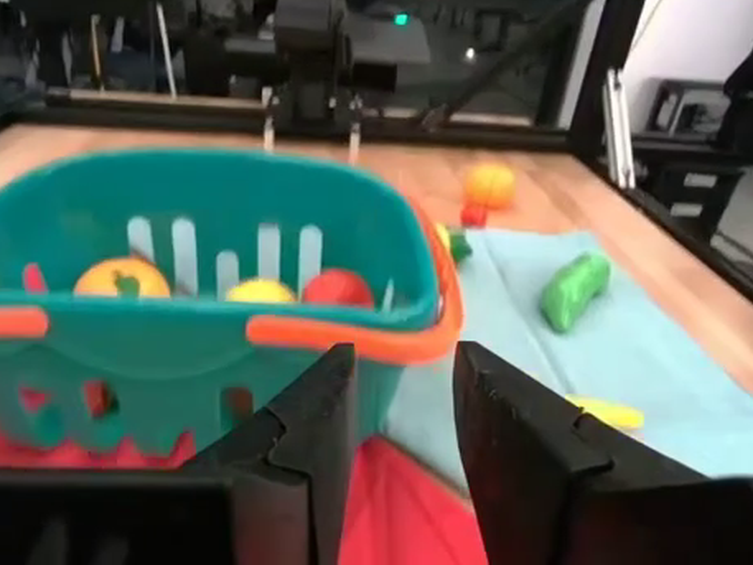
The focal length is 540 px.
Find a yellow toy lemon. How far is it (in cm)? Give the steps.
Position in the image: (121, 277)
Edges: (83, 275), (164, 278)
Span in the image = √((164 − 83)² + (278 − 275)²) = 81 px
Actual span ≈ 4.3 cm
Distance from the camera = focal length × actual span / span in the image = 540 × 4.3 / 81 = 28.7 cm
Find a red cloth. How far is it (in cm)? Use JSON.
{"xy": [411, 526], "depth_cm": 22.7}
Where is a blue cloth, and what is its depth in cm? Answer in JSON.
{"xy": [626, 359], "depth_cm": 34.4}
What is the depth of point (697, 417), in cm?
30.1
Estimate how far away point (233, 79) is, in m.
0.999
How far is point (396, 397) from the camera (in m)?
0.296
